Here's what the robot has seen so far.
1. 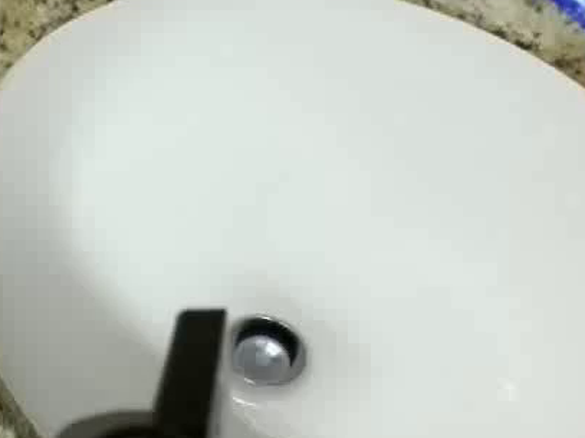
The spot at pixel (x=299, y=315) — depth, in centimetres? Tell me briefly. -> Estimated at 51.7 cm.
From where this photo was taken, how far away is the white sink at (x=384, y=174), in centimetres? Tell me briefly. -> Roughly 46.6 cm from the viewpoint.
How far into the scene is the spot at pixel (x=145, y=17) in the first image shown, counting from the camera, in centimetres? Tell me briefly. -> Around 44.9 cm.
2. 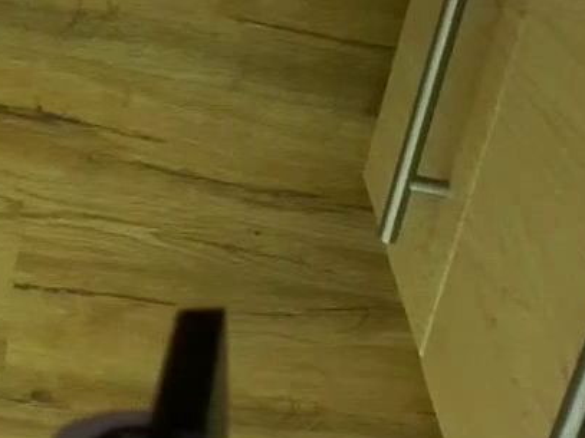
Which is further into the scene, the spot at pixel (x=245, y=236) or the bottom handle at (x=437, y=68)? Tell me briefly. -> The spot at pixel (x=245, y=236) sits farther back.
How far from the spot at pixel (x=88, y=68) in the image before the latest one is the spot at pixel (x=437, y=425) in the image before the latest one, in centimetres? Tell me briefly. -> It comes to 24.5 cm.
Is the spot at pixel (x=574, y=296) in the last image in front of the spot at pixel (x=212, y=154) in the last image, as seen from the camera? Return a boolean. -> True
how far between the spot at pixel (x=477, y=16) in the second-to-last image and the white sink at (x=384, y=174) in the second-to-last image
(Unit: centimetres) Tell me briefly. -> Looks like 8.5 cm.
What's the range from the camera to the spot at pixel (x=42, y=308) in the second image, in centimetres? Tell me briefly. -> Close to 100.7 cm.
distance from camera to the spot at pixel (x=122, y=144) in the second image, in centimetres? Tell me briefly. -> The spot at pixel (x=122, y=144) in the second image sits about 94.7 cm away.
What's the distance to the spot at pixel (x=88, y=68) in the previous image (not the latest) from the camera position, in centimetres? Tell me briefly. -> Its depth is about 47.0 cm.
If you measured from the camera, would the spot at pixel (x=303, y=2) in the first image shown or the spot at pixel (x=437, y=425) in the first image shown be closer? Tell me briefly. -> the spot at pixel (x=303, y=2) in the first image shown
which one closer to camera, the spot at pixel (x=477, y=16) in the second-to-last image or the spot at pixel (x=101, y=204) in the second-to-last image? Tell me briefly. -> The spot at pixel (x=477, y=16) in the second-to-last image is the nearer one.
